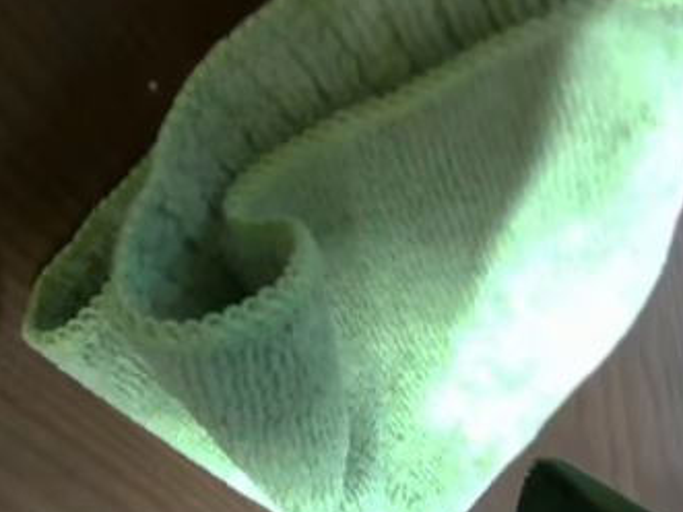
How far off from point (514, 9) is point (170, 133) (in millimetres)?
59

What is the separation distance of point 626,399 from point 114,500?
0.950 ft

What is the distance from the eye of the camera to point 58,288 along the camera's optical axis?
0.117 metres

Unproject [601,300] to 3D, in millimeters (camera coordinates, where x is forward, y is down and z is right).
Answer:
(175, 11, 62)

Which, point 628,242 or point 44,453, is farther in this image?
point 628,242

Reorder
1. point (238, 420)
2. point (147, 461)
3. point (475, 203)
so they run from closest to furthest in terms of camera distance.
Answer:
point (238, 420) → point (475, 203) → point (147, 461)

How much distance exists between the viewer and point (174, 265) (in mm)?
102

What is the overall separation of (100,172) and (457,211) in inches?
2.65

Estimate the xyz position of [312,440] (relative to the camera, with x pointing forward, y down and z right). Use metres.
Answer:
(0.114, 0.031, -0.005)

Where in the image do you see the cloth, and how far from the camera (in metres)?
(434, 230), 0.131 metres

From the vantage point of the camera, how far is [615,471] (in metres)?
0.393

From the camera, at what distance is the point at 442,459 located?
18.0 centimetres

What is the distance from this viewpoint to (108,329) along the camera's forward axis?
103 millimetres

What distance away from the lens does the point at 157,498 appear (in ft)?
0.522

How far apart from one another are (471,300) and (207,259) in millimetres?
62

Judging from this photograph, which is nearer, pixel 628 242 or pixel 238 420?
pixel 238 420

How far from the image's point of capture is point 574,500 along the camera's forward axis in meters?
0.086

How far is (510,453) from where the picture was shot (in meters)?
0.201
